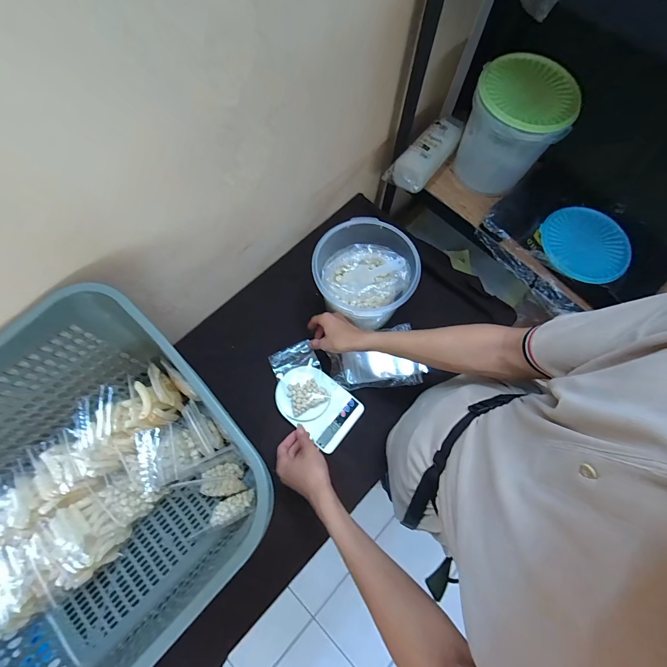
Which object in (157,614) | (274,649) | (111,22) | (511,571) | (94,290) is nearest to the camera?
(511,571)

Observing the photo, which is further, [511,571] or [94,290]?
[94,290]

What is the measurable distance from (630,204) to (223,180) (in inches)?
37.07

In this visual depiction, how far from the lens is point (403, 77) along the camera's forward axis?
0.797 metres

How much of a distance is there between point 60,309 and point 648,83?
1.066m

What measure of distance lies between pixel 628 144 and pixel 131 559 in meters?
1.338

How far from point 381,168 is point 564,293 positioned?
59.4cm

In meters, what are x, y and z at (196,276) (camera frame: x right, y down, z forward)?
(-0.289, -0.120, 0.668)

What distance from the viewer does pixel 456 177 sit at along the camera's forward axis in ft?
2.712

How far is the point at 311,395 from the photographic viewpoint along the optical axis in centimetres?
67.4

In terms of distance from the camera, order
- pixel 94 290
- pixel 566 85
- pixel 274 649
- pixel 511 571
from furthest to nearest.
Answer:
1. pixel 274 649
2. pixel 566 85
3. pixel 94 290
4. pixel 511 571

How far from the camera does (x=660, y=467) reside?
0.568ft

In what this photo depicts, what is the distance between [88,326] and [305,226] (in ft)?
1.731

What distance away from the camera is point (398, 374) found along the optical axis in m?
0.737

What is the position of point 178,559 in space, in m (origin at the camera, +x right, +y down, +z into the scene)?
(-0.302, 0.439, 0.614)

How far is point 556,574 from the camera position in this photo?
0.195 metres

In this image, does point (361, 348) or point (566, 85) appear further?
point (566, 85)

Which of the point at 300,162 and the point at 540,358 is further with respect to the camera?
the point at 300,162

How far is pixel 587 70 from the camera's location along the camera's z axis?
0.624 meters

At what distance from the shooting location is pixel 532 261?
0.747 meters

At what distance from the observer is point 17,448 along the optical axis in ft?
1.814

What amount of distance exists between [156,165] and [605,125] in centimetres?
88.3

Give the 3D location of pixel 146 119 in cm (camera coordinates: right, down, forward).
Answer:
(-22.8, -26.2, 38.6)
